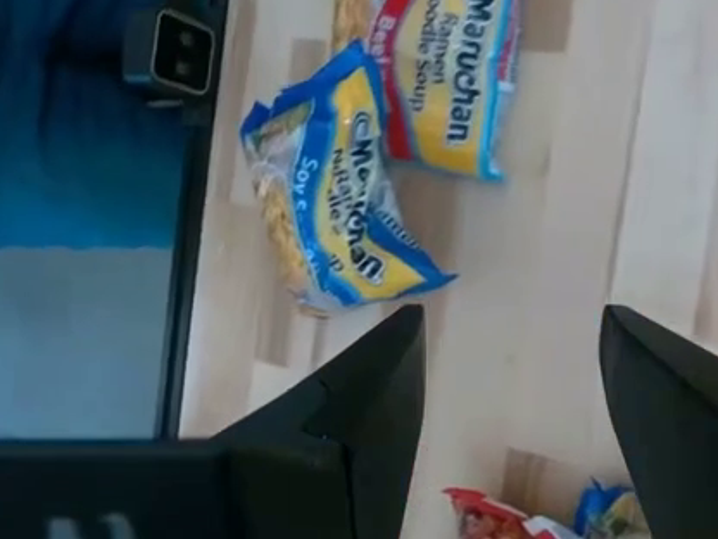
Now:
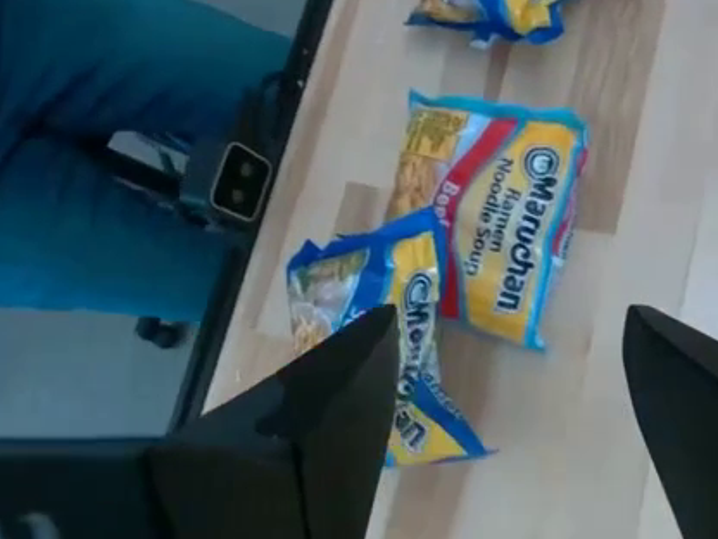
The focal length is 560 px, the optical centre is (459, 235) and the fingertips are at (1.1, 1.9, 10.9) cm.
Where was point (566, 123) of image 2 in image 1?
out of view
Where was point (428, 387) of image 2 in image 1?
[383, 223]
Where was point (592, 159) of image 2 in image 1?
out of view
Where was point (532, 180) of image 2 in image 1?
[468, 1]
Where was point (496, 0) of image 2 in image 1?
out of view
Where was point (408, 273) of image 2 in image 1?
[349, 114]
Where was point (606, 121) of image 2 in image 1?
out of view
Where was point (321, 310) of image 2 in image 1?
[275, 165]
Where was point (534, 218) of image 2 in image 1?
[474, 42]
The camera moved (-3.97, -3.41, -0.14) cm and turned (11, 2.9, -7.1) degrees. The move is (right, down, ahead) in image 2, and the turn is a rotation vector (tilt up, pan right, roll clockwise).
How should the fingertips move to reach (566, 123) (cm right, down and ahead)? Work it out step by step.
Same point in image 1: out of view, so can't triangulate
Depth ~ 32.3 cm
Right of the camera = (x - centre x) * depth / focal length = (566 - 459) * 32.3 / 560 = 6.2 cm
Down from the camera = (y - centre y) * depth / focal length = (123 - 235) * 32.3 / 560 = -6.5 cm
From the fingertips = (right, down, depth) - fingertips = (6.2, -6.5, 32.3) - (1.1, 1.9, 10.9) = (5.1, -8.4, 21.4) cm
Between the fingers? no
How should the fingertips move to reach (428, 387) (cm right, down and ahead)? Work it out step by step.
Same point in image 1: (383, 223)
Lens distortion: small
With the camera's turn undone = (383, 223) rotated by (-11, -2.9, 7.1) degrees = (348, 320)
Parallax in x = 348 - 428 = -80 px
Pixels from centre = 348 - 459 = -111 px
Depth = (focal length * move right - pixels from centre * move ahead) / parallax = (560 * (-3.97) - (-111) * (-0.14)) / (-80) = (-2223.2 - 15.54) / (-80) = -2238.74 / (-80) = 28.0 cm
Right of the camera = (x - centre x) * depth / focal length = (428 - 459) * 28.0 / 560 = -1.6 cm
Down from the camera = (y - centre y) * depth / focal length = (387 - 235) * 28.0 / 560 = 7.6 cm
From the fingertips = (right, down, depth) - fingertips = (-1.6, 7.6, 28.0) - (1.1, 1.9, 10.9) = (-2.7, 5.7, 17.1) cm
Between the fingers? no
